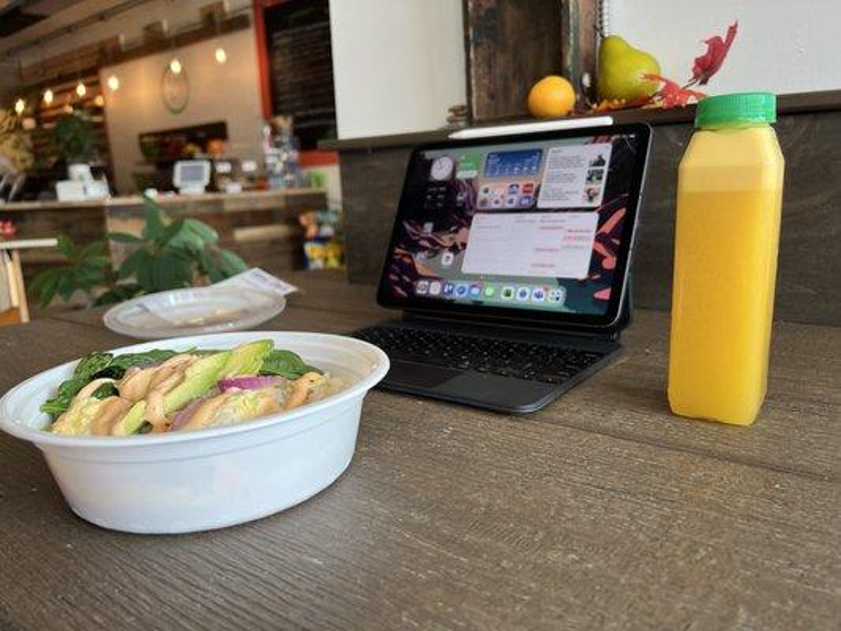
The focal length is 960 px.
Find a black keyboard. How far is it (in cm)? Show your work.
Position in the image: (480, 352)
Edge pixels: (354, 336), (600, 358)
Span in pixels = sqrt((600 - 354)**2 + (358 - 336)**2) = 247 px
Real span ~ 19.2 cm
Distance from the camera = focal length * real span / span in pixels = 960 * 19.2 / 247 = 74.6 cm
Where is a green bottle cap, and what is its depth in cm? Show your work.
Position in the image: (736, 109)
Edge pixels: (695, 114), (775, 106)
Span in pixels = sqrt((775 - 695)**2 + (114 - 106)**2) = 80 px
Real span ~ 4.7 cm
Distance from the camera = focal length * real span / span in pixels = 960 * 4.7 / 80 = 56.4 cm
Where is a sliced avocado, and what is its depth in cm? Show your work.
Position in the image: (198, 380)
Edge pixels: (164, 410), (229, 350)
Span in pixels = sqrt((229 - 164)**2 + (410 - 350)**2) = 88 px
Real span ~ 5.1 cm
Distance from the camera = focal length * real span / span in pixels = 960 * 5.1 / 88 = 55.6 cm
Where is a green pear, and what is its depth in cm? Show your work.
Position in the image: (625, 71)
Edge pixels: (601, 40), (646, 97)
Span in pixels = sqrt((646 - 601)**2 + (97 - 40)**2) = 73 px
Real span ~ 7.7 cm
Distance from the camera = focal length * real span / span in pixels = 960 * 7.7 / 73 = 101.3 cm
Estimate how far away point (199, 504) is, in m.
0.509
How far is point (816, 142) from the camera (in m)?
0.817
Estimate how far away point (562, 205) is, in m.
0.784
